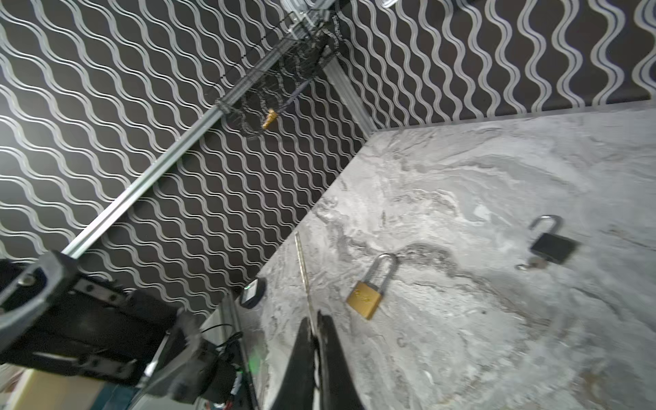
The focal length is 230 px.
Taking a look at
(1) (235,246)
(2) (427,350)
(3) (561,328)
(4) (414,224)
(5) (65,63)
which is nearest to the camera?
(3) (561,328)

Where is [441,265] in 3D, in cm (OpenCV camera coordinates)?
(19.9, 10.0, 36.5)

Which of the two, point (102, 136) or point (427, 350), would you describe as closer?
point (427, 350)

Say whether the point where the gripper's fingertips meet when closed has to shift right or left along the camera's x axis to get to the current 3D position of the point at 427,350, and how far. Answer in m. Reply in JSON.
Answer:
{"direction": "right", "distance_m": 0.150}

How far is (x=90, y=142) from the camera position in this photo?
20.99 inches

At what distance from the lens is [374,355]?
0.34m

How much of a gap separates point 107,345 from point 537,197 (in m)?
0.54

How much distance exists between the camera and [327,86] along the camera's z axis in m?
0.79

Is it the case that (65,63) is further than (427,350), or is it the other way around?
(65,63)

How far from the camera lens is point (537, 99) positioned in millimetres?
448

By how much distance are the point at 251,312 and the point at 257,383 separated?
0.18 meters

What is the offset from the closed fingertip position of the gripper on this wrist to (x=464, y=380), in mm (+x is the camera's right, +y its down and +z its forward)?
(172, 145, 169)

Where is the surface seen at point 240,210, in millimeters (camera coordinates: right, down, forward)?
(-238, 36, 724)

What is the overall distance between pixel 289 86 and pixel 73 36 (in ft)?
1.64

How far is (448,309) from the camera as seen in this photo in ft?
1.05

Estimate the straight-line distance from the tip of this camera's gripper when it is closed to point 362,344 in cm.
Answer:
32.7

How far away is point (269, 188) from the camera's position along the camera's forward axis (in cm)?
75.6

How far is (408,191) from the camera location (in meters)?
0.52

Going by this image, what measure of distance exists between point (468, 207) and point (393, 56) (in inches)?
16.93

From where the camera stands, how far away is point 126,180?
575mm

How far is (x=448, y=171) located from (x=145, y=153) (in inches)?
28.47

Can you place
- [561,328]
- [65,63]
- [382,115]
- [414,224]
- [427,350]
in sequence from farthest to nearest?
1. [382,115]
2. [65,63]
3. [414,224]
4. [427,350]
5. [561,328]

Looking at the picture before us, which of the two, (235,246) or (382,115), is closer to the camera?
(235,246)

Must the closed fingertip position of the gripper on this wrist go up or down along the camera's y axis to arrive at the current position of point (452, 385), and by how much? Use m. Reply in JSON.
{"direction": "down", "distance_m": 0.153}

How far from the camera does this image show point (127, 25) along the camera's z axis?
1.735 ft

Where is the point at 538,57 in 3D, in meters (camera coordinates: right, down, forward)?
(0.394, -0.235, 0.406)

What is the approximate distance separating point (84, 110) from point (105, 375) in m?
0.58
